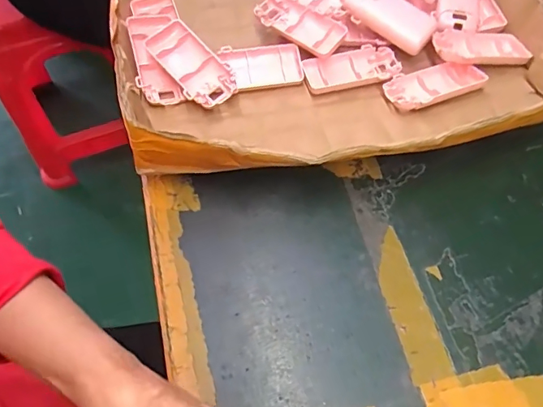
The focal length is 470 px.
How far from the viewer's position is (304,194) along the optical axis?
0.411 metres

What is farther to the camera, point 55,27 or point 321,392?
point 55,27

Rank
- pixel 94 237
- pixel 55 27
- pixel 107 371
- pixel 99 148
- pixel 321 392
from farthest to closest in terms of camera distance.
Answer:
1. pixel 94 237
2. pixel 99 148
3. pixel 55 27
4. pixel 321 392
5. pixel 107 371

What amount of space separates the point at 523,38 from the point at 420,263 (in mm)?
261

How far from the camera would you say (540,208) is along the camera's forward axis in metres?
0.401

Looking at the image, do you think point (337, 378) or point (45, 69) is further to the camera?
point (45, 69)

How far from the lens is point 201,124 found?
17.34 inches

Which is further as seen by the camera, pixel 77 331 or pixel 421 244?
pixel 421 244

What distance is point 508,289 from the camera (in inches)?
14.49

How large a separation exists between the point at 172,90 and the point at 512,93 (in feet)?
1.086

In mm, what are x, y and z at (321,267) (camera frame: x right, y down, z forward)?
(40, 51, 377)

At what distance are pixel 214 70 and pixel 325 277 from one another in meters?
0.219

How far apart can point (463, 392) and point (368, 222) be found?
0.147 meters

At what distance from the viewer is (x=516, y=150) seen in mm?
426

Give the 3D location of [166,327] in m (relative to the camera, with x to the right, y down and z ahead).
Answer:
(-0.080, 0.094, 0.359)

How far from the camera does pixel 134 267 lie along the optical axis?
1.350 metres

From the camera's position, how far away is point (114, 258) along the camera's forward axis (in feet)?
4.404

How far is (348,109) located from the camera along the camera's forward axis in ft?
1.462

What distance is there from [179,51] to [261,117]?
10.1 cm

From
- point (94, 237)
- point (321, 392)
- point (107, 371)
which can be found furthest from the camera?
point (94, 237)

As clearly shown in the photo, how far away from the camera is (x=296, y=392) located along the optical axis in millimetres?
335

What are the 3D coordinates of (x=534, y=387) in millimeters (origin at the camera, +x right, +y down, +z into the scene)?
(189, 133, 333)

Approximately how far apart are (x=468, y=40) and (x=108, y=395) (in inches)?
17.83
